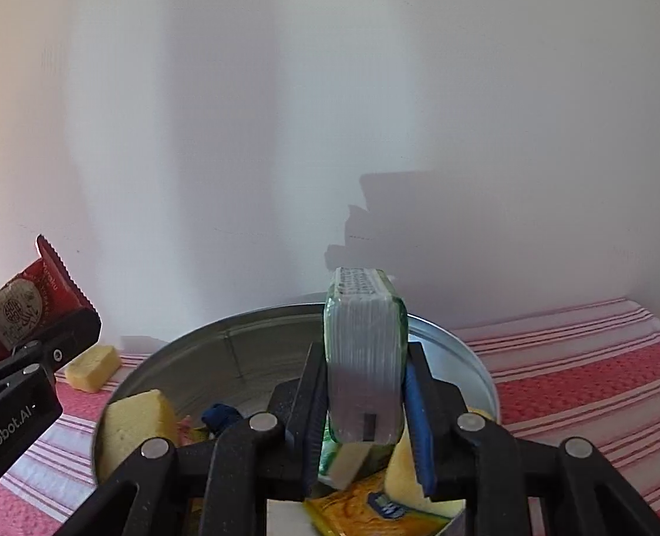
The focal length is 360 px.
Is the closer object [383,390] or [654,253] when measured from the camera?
[383,390]

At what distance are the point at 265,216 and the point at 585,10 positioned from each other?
351 millimetres

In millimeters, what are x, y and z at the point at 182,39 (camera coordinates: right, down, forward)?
(-122, -181, 233)

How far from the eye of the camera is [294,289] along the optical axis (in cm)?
30.2

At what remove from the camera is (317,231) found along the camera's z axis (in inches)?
11.24

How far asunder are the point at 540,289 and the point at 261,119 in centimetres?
28.7

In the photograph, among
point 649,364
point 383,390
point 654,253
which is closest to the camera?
point 383,390

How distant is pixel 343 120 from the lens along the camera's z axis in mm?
256

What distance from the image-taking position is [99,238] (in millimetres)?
291

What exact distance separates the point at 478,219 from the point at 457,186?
34 millimetres

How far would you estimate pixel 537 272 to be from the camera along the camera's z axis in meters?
0.297

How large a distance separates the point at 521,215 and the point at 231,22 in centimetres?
28.7

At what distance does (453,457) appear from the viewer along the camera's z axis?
70mm

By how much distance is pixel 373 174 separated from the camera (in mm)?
270

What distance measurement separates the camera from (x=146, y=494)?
57 millimetres

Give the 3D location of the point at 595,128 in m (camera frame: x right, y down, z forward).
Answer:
(0.239, -0.129, 0.249)

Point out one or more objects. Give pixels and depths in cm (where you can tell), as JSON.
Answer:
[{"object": "crowded tin", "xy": [453, 355]}, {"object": "green tissue pack", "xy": [364, 361], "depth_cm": 10.6}]

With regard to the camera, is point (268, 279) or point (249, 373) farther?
point (268, 279)
